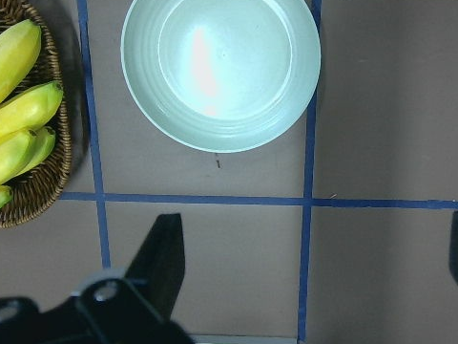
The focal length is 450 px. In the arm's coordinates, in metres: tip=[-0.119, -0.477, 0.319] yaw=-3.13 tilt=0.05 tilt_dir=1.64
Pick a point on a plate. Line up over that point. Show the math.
Plate: pixel (220, 51)
Where the gripper would land: (301, 75)
Offset right in the picture ≈ -0.083 m
Offset up in the picture ≈ 0.025 m
Picture right, in the arm's axes = (cos(yaw), sin(yaw)) = (cos(-3.13), sin(-3.13)) = (-1.000, -0.012)
Picture up, in the arm's axes = (-sin(yaw), cos(yaw)) = (0.012, -1.000)
Move = offset right × picture right + offset up × picture up = -0.083 × (-1.000, -0.012) + 0.025 × (0.012, -1.000) = (0.083, -0.024) m
Goal = tip + move = (-0.119, -0.477) + (0.083, -0.024) = (-0.036, -0.501) m
Distance to move = √(0.083² + (-0.024)²) = 0.086 m
Lined up to begin with (within 0.02 m)? 0.086 ≥ 0.02, so no
